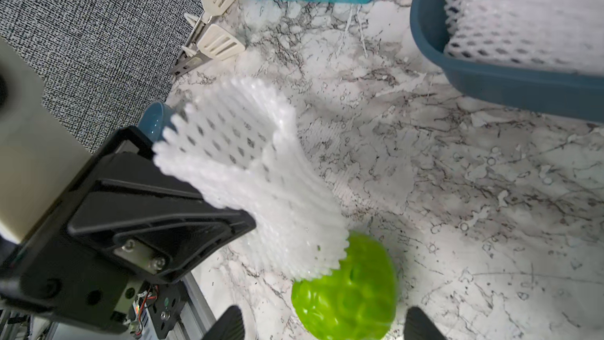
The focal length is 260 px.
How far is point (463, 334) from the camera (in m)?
0.178
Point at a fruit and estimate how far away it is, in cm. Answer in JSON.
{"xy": [346, 303], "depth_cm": 16.1}
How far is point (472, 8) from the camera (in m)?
0.163
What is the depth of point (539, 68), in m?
0.141
